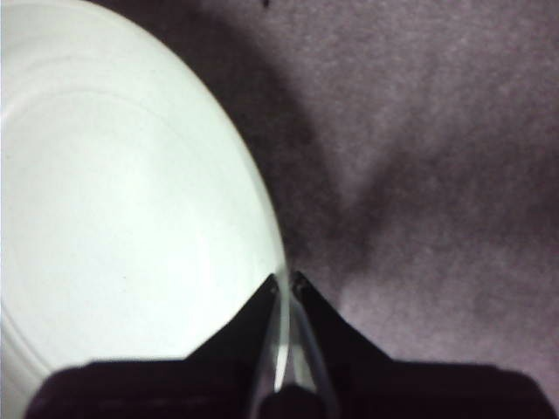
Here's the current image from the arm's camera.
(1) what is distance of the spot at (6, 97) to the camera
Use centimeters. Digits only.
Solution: 16.8
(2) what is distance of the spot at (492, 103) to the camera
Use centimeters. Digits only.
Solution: 11.4
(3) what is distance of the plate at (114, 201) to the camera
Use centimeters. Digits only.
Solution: 16.4
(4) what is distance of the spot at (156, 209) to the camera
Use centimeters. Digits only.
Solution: 15.8
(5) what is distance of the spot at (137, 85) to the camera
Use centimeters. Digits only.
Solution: 14.8
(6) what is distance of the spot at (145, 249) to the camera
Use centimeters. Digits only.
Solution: 16.4
